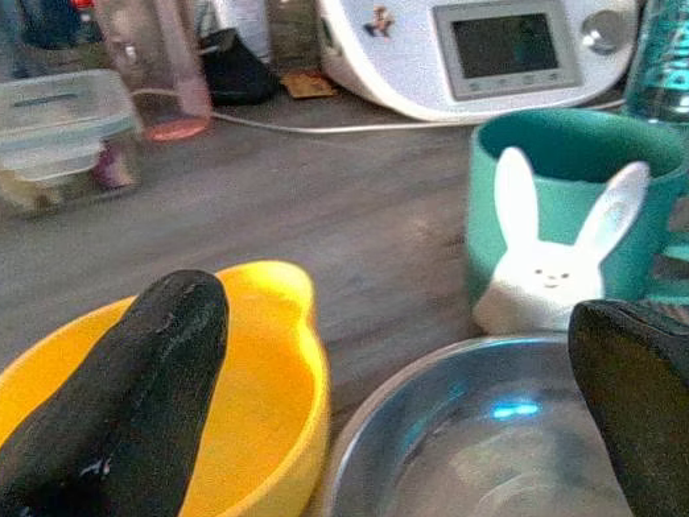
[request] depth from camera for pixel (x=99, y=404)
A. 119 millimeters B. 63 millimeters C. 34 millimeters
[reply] B
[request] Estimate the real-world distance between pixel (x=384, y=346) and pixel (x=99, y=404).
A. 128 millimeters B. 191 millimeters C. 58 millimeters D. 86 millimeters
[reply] B
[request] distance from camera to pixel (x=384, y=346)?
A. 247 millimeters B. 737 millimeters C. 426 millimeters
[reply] A
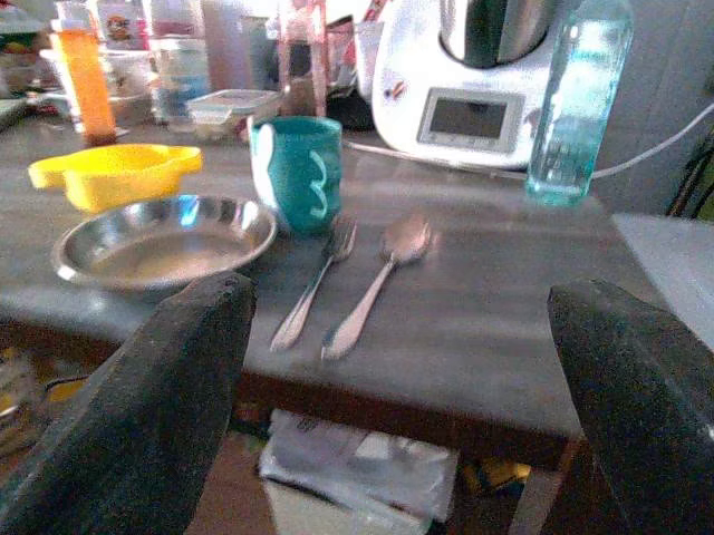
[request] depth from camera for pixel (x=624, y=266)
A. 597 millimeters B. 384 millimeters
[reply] B
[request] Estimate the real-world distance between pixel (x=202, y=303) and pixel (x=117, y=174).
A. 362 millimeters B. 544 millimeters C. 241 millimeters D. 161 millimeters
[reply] A
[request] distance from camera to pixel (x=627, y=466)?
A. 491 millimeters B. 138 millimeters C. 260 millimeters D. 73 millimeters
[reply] D
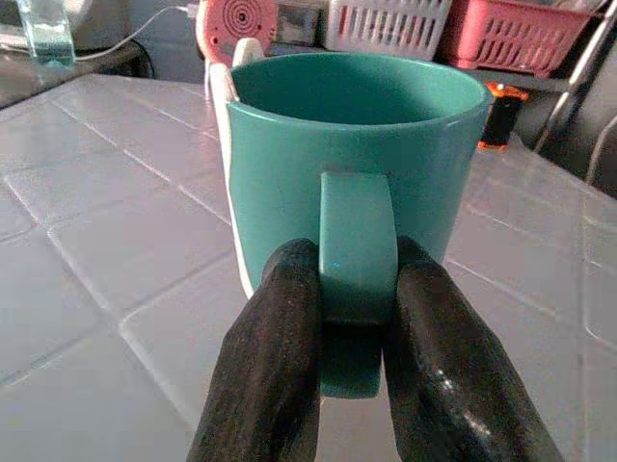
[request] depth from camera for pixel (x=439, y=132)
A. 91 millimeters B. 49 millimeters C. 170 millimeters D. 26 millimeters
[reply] A
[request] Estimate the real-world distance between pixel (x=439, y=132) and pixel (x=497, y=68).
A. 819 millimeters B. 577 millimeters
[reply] A
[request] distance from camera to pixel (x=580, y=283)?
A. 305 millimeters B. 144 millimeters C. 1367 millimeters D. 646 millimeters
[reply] A
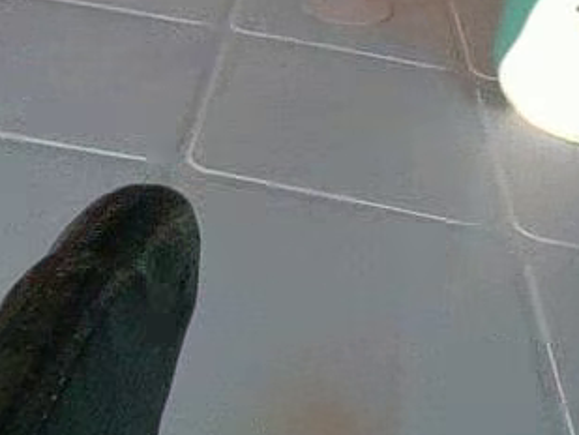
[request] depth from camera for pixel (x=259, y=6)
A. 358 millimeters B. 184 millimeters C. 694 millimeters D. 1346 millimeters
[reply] A
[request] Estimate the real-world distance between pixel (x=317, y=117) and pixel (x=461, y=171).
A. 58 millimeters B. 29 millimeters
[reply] A
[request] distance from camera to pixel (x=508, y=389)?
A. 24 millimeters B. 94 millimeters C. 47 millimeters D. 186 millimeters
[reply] D
